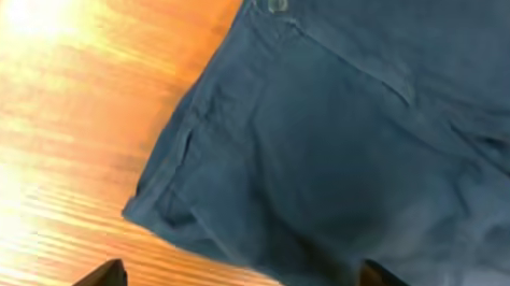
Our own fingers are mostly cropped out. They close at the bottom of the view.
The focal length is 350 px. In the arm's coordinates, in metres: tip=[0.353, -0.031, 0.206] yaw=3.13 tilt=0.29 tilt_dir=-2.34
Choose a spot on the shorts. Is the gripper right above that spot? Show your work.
Shorts: pixel (363, 142)
Going straight down, the gripper lands at: (194, 132)
Gap right in the image ≈ 0.161 m
Gap up in the image ≈ -0.015 m
Image right, in the arm's axes = (cos(yaw), sin(yaw)) = (cos(3.13), sin(3.13)) = (-1.000, 0.012)
Image up, in the arm's axes = (-sin(yaw), cos(yaw)) = (-0.012, -1.000)
Move = gap right * image right + gap up * image up = 0.161 * (-1.000, 0.012) + (-0.015) * (-0.012, -1.000) = (-0.161, 0.017) m
Goal = tip + move = (0.353, -0.031) + (-0.161, 0.017) = (0.192, -0.014) m
Distance to move = sqrt((-0.161)^2 + 0.017^2) = 0.162 m
Lined up (within 0.02 m)? 0.162 >= 0.02, so no
